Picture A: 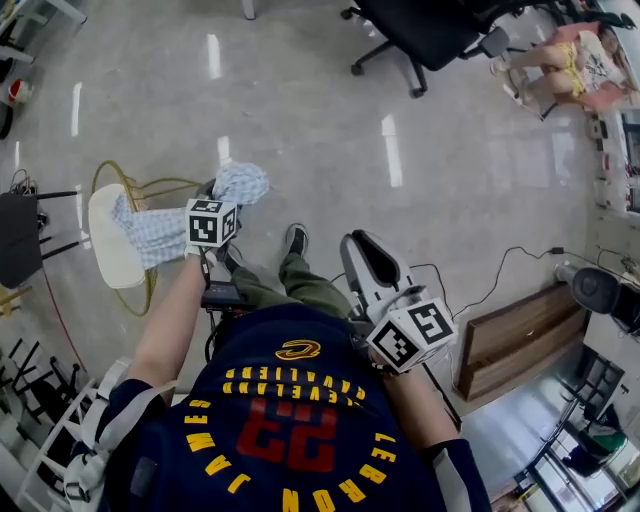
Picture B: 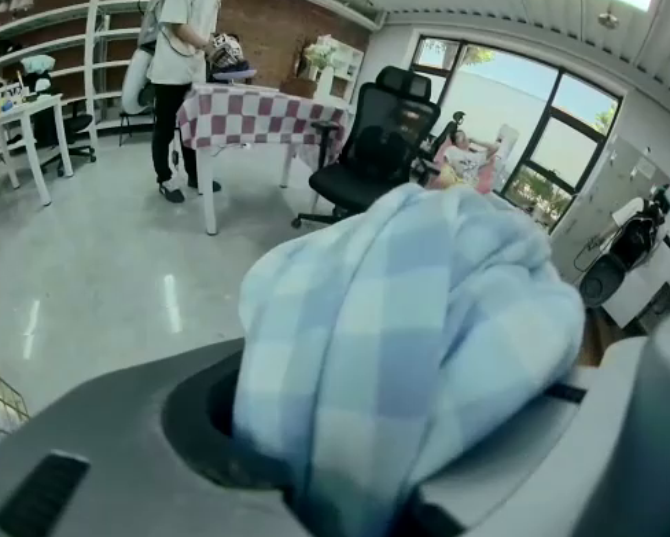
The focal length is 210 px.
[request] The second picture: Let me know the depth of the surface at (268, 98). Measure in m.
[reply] About 0.73 m.
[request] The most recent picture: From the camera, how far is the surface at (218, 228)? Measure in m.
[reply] About 1.21 m.
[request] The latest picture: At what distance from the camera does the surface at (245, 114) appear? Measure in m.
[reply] About 0.73 m.
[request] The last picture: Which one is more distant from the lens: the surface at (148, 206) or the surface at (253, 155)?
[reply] The surface at (253, 155).
